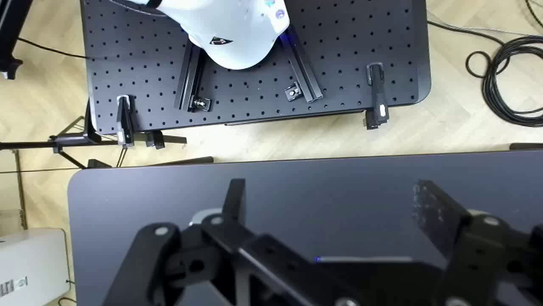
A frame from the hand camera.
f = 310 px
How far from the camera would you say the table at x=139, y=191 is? 26.3 inches.
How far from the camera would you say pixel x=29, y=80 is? 63.8 inches.
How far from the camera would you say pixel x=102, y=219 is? 27.2 inches.
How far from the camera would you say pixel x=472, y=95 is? 44.4 inches.
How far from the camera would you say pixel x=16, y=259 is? 54.5 inches.
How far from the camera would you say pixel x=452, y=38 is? 44.4 inches.
